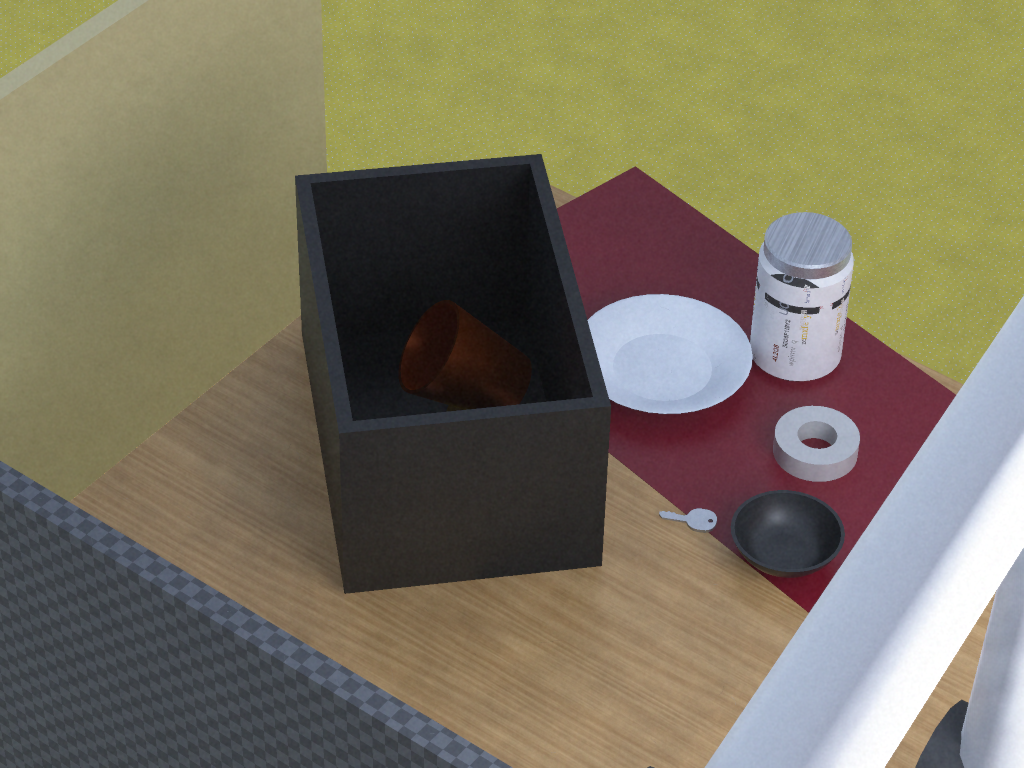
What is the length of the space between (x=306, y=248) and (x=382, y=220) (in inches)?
4.19

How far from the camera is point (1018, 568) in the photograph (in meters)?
1.676

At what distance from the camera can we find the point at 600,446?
2073mm

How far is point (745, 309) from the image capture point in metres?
2.385

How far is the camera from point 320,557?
7.098 ft

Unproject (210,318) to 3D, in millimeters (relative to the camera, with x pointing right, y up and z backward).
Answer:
(-286, 62, -2658)

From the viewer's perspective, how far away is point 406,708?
1.673 m

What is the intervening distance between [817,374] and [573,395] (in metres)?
0.264

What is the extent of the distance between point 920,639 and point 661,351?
3.319ft

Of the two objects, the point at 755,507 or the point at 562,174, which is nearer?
the point at 755,507

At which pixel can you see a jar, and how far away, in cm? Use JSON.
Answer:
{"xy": [801, 296], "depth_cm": 224.9}

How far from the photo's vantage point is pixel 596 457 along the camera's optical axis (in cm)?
208.0

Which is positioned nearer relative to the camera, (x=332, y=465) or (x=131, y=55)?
(x=332, y=465)

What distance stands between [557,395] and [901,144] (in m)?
1.832

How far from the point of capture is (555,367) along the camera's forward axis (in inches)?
87.55

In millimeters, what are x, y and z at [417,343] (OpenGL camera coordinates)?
(-75, 32, -2236)

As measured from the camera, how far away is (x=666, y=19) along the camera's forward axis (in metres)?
4.163

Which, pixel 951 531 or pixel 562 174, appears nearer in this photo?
pixel 951 531
